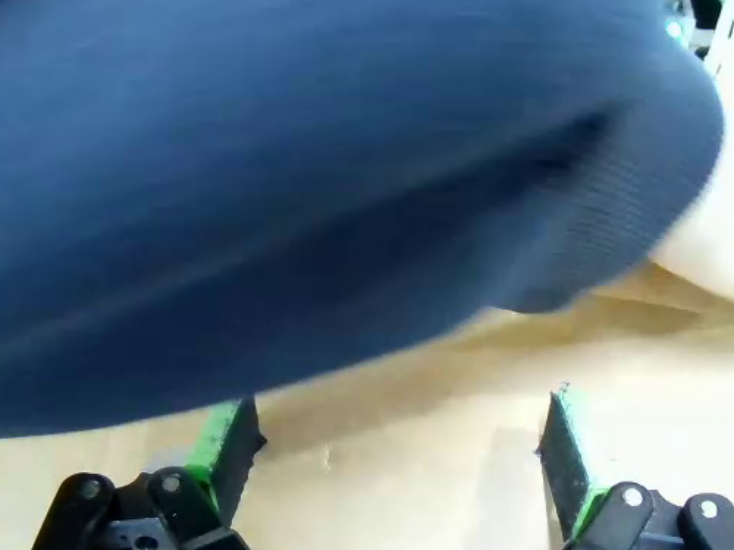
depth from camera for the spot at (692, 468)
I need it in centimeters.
The camera is 23.5 cm from the spot at (692, 468).

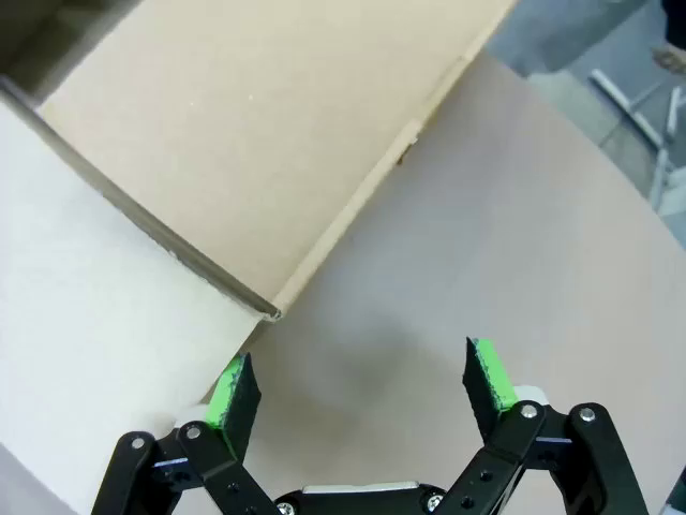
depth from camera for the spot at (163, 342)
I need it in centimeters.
The camera is 13.4 cm from the spot at (163, 342).

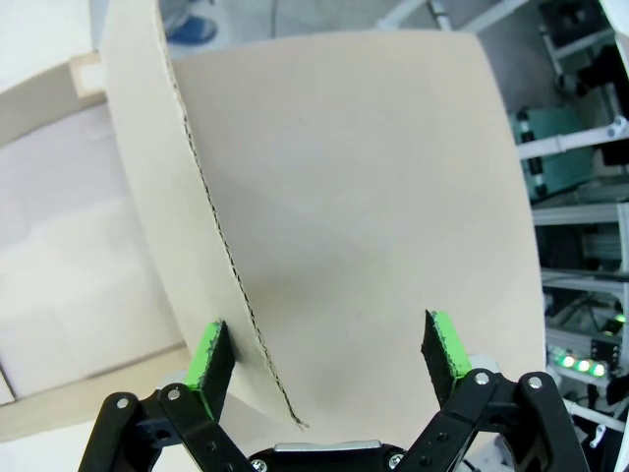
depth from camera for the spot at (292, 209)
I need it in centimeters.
The camera is 34.7 cm from the spot at (292, 209).

